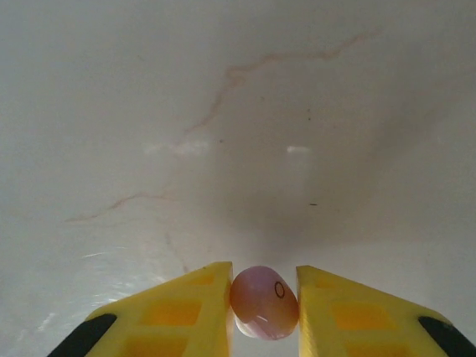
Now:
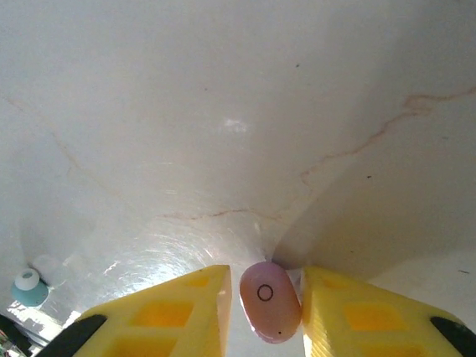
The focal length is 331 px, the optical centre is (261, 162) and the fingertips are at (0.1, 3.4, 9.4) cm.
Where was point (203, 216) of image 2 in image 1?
[102, 211]
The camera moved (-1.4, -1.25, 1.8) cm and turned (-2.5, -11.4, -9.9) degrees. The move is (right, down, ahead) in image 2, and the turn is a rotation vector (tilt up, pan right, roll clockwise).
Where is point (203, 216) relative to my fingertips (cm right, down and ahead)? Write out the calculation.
In image 1: (102, 211)
Lens distortion: small
Without the rotation = (102, 211) rotated by (2.5, 11.4, 9.9) degrees = (173, 173)
Disparity in y = 173 − 216 = -43 px
Pixels from centre = 173 − 162 = 11 px
Depth = (focal length × move down − pixels from centre × move ahead) / disparity = (331 × (-1.25) − 11 × 1.8) / (-43) = (-413.75 − 19.8) / (-43) = -433.55 / (-43) = 10.1 cm
Right of the camera = (x − centre x) × depth / focal length = (203 − 261) × 10.1 / 331 = -1.8 cm
Down from the camera = (y − centre y) × depth / focal length = (216 − 162) × 10.1 / 331 = 1.6 cm
From the fingertips = (right, down, depth) − fingertips = (-1.8, 1.6, 10.1) − (0.1, 3.4, 9.4) = (-1.9, -1.8, 0.7) cm
Between the fingers? maybe
